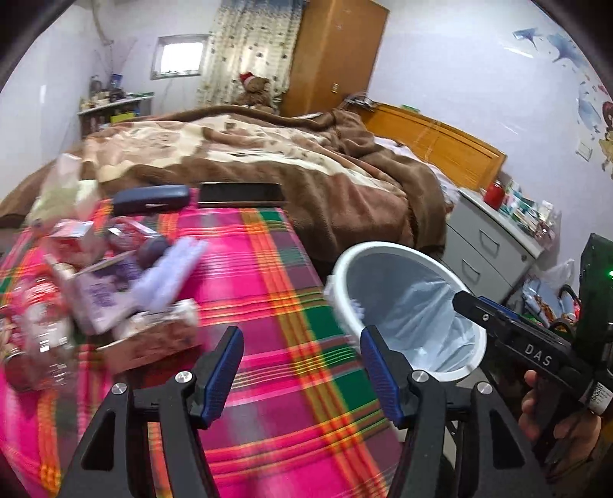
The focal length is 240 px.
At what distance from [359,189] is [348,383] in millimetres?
642

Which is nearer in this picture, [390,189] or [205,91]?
[390,189]

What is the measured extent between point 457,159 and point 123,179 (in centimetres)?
144.4

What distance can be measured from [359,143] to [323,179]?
1.920 feet

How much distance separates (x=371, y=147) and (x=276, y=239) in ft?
2.955

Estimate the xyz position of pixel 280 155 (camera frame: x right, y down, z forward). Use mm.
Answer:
(-85, -405, 774)

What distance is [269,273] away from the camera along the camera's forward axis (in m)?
0.270

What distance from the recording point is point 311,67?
4.751 ft

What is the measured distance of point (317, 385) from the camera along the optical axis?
181mm

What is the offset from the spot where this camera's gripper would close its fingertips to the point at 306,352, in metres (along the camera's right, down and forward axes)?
(0.003, 0.041, 0.074)

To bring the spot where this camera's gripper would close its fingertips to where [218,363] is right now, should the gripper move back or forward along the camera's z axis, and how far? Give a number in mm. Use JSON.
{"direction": "back", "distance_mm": 47}

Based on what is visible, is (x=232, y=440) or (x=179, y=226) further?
(x=179, y=226)

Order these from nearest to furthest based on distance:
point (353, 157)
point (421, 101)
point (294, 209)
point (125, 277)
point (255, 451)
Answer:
point (255, 451), point (125, 277), point (294, 209), point (353, 157), point (421, 101)

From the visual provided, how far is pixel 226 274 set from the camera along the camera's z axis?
25.3 cm

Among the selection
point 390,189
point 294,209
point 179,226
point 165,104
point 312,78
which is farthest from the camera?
point 165,104

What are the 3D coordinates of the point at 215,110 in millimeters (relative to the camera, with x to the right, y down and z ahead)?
(-554, -997, 1166)

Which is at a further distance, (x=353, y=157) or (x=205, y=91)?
(x=205, y=91)

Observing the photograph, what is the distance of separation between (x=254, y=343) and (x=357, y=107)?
199.5 cm

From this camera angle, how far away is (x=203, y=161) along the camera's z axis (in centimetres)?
52.6

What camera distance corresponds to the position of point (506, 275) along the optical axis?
1.948 feet

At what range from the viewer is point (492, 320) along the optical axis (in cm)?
12.4

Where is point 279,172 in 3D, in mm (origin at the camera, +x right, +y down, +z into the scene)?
(-67, -267, 611)

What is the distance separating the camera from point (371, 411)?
6.66 inches

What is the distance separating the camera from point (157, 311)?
16.2cm

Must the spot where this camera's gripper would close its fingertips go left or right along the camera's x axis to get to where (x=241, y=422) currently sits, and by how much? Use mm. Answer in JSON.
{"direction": "left", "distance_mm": 46}

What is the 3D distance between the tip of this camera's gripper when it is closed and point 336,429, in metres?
0.098

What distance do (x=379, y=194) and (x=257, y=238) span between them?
1.851 ft
